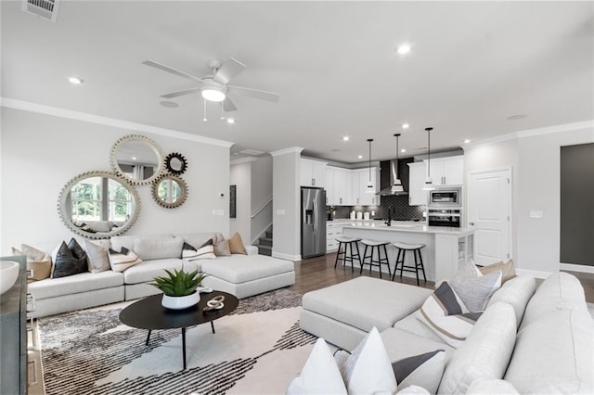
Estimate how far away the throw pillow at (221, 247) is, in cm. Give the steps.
Edges: (223, 238), (223, 256)
Actual size ~ 30.5 cm
Size in the image = 256 - 238 = 18 px
Focal length ~ 280 px
Depth = focal length * actual size / size in the image = 280 * 30.5 / 18 = 474.4 cm
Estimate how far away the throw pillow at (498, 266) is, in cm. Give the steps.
Edges: (481, 273), (514, 263)
Actual size ~ 26.8 cm
Size in the image = sqrt((514 - 481)**2 + (273 - 263)**2) = 34 px
Depth = focal length * actual size / size in the image = 280 * 26.8 / 34 = 220.7 cm
